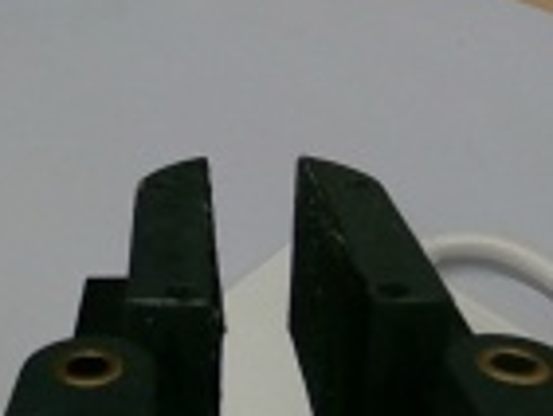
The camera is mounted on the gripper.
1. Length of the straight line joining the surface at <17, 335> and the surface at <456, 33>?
Approximately 22.2 centimeters.
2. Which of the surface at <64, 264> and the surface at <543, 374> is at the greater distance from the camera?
The surface at <64, 264>.
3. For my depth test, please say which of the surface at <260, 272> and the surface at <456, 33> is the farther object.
The surface at <456, 33>.
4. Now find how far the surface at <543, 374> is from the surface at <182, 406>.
Approximately 3.1 centimeters.
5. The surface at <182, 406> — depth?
Approximately 7.7 centimeters.
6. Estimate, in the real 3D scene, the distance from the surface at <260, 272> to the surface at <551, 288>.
Approximately 8.8 centimeters.
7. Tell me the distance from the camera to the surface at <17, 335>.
Approximately 24.9 centimeters.
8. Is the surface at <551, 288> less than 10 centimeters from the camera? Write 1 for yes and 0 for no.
0
